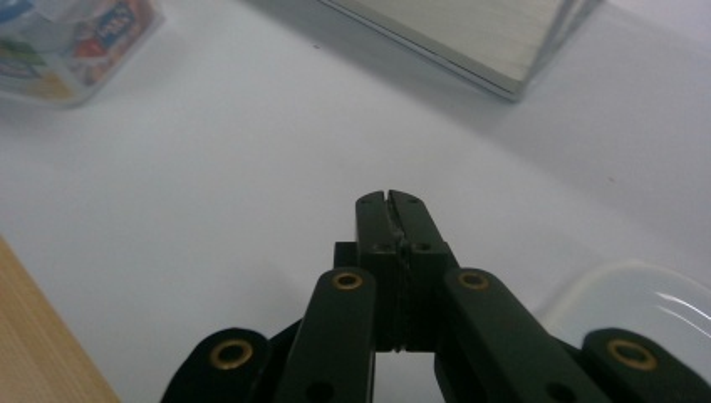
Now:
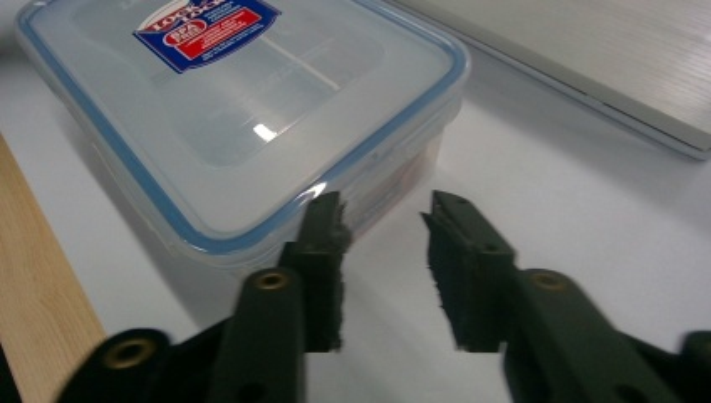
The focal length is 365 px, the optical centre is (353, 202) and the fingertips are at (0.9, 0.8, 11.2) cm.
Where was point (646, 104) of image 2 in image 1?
[473, 59]
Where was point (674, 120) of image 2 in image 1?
[494, 70]
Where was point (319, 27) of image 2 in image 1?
out of view
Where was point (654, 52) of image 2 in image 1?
[485, 21]
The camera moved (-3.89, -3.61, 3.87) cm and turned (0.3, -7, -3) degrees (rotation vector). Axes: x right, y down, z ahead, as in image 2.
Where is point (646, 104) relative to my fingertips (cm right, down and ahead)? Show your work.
In image 1: (473, 59)
Lens distortion: small
Corrected for the turn = (473, 59) rotated by (-0.3, 7, 3) degrees = (532, 62)
Shift in x = 532 - 646 = -114 px
Pixels from centre = 532 - 353 = 179 px
Depth = (focal length * move right - pixels from centre * move ahead) / shift = (365 * (-3.89) - 179 * 3.87) / (-114) = (-1419.85 - 692.73) / (-114) = -2112.58 / (-114) = 18.5 cm
Right of the camera ~ 15.0 cm
Down from the camera ~ -5.0 cm
Offset = (right, down, depth) - fingertips = (15.0, -5.0, 18.5) - (0.9, 0.8, 11.2) = (14.1, -5.8, 7.3) cm
Between the fingers? no
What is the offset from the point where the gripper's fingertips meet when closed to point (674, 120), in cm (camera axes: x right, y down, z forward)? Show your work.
In image 1: (494, 70)
Lens distortion: small
Corrected for the turn = (494, 70) rotated by (-0.3, 7, 3) degrees = (555, 74)
Shift in x = 555 - 674 = -119 px
Pixels from centre = 555 - 353 = 202 px
Depth = (focal length * move right - pixels from centre * move ahead) / shift = (365 * (-3.89) - 202 * 3.87) / (-119) = (-1419.85 - 781.74) / (-119) = -2201.59 / (-119) = 18.5 cm
Right of the camera = (x - centre x) * depth / focal length = (674 - 353) * 18.5 / 365 = 16.3 cm
Down from the camera = (y - centre y) * depth / focal length = (120 - 202) * 18.5 / 365 = -4.2 cm
Offset = (right, down, depth) - fingertips = (16.3, -4.2, 18.5) - (0.9, 0.8, 11.2) = (15.4, -5.0, 7.3) cm
Between the fingers? no
